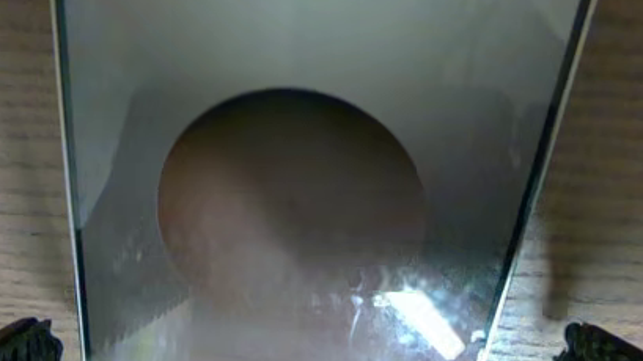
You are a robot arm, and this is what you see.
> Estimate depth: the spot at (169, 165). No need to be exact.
9 centimetres
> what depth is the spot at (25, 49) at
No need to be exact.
8 centimetres
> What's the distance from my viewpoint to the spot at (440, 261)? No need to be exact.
10 centimetres
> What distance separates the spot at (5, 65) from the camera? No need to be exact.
9 centimetres
